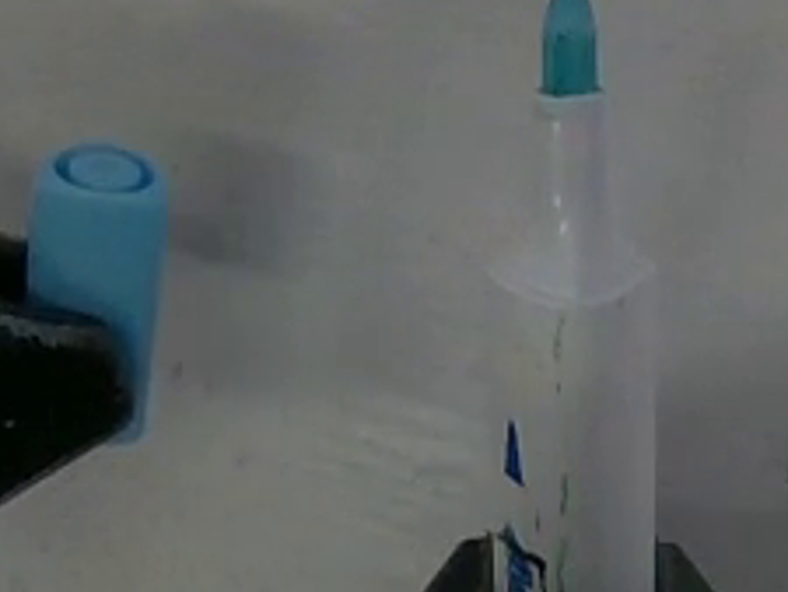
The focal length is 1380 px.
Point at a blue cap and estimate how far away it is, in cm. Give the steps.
Location: (96, 232)
Opposite edges: (29, 292), (159, 292)
Size in the image = 159 - 29 = 130 px
True size ≈ 1.2 cm
Depth = focal length × true size / size in the image = 1380 × 1.2 / 130 = 12.7 cm
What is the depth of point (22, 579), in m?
0.191
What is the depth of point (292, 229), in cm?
16.8
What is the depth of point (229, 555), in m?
0.181
